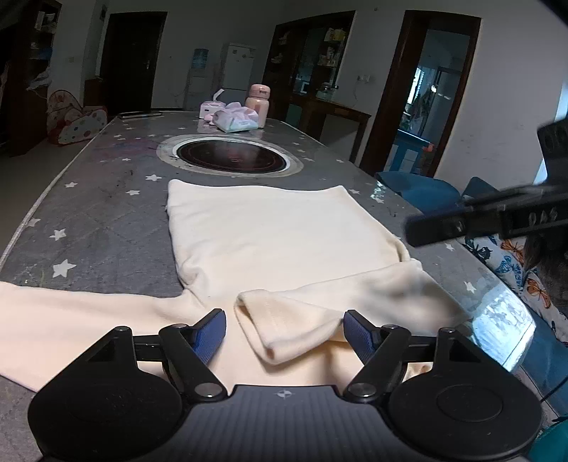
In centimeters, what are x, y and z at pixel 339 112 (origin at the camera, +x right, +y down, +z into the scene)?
(51.1, -129.5, 222.2)

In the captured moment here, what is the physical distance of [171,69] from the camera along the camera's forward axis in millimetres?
3451

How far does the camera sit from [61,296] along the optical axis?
14.6 cm

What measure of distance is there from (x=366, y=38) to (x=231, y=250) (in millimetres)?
3145

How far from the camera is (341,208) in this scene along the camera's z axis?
38.9cm

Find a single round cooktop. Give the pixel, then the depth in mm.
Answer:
[231,156], 525 mm

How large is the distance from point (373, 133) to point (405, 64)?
0.837 meters

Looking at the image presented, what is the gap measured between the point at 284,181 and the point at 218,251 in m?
0.248

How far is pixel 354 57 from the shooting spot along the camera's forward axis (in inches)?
92.25

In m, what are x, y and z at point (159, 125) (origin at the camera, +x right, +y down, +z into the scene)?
(-0.370, -0.364, 0.651)

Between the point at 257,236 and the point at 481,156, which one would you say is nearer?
the point at 257,236

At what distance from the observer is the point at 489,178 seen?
4.593 ft

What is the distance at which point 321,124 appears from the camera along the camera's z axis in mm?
3010

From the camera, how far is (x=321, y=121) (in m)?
2.987

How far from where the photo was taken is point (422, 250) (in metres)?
0.365

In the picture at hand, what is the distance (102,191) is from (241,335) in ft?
0.966

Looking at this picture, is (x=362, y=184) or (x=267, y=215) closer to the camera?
(x=267, y=215)

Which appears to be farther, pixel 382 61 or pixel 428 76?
pixel 428 76
